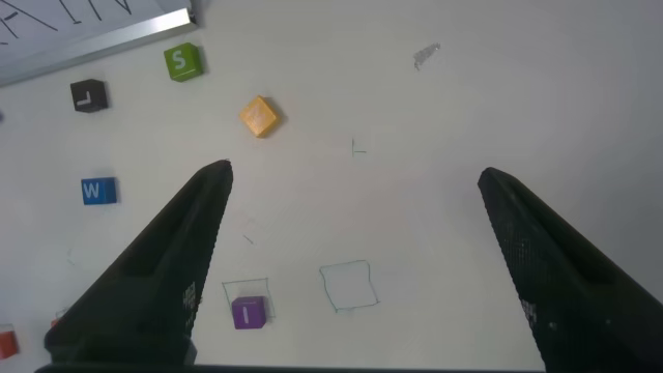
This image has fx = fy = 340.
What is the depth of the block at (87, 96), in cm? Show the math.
Physical size: about 3.4 cm
Endpoints: (72, 99), (105, 93)
Size in pixels = sqrt((105 - 72)^2 + (99 - 93)^2) = 34 px
Distance = focal length * physical size / size in pixels = 340 * 3.4 / 34 = 34.0 cm
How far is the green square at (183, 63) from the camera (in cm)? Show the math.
Physical size: about 3.2 cm
Endpoints: (179, 46), (188, 79)
Size in pixels = sqrt((188 - 179)^2 + (79 - 46)^2) = 34 px
Distance = focal length * physical size / size in pixels = 340 * 3.2 / 34 = 32.0 cm
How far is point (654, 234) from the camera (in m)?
0.29
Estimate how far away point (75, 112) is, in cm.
37.8
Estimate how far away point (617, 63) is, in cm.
28.1
